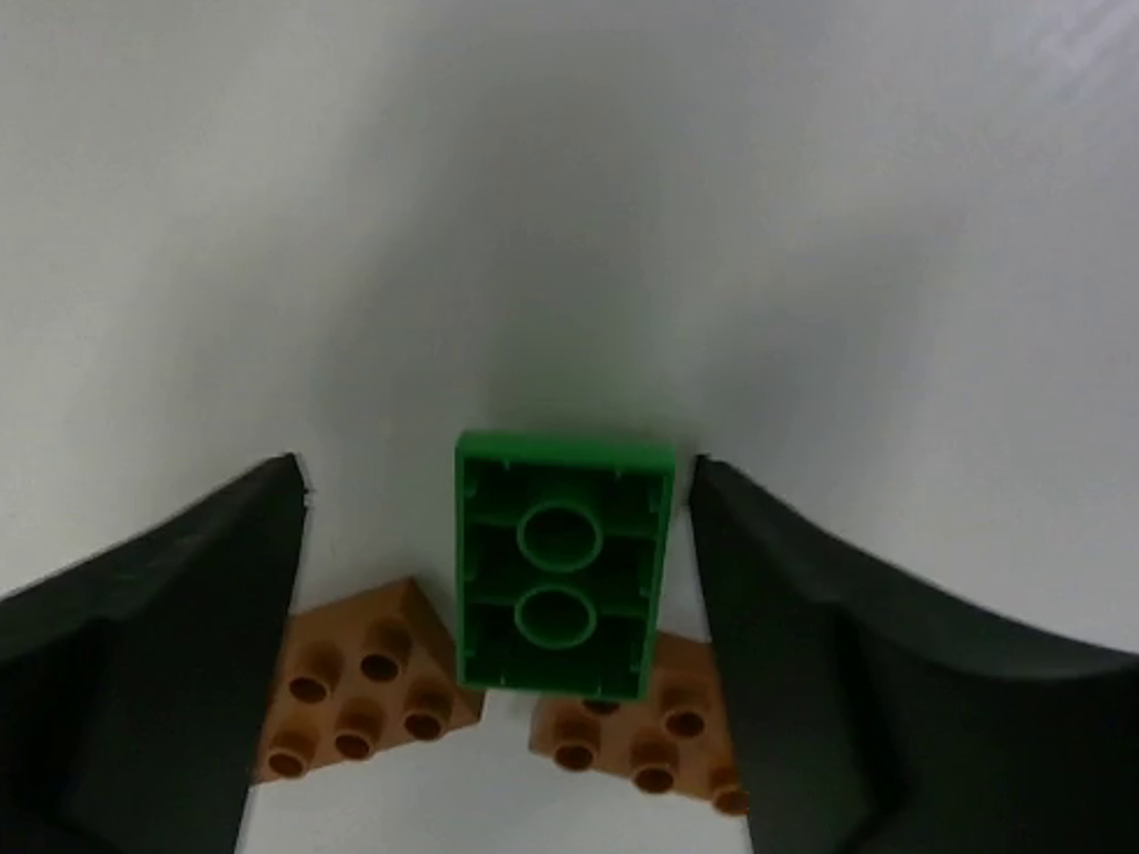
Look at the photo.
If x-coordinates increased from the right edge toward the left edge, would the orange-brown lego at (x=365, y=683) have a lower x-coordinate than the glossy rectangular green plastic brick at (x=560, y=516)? no
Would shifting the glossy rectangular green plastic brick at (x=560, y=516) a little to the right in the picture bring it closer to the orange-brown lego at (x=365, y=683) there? no
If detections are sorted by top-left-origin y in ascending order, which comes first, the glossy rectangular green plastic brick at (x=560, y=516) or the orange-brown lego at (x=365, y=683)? the glossy rectangular green plastic brick
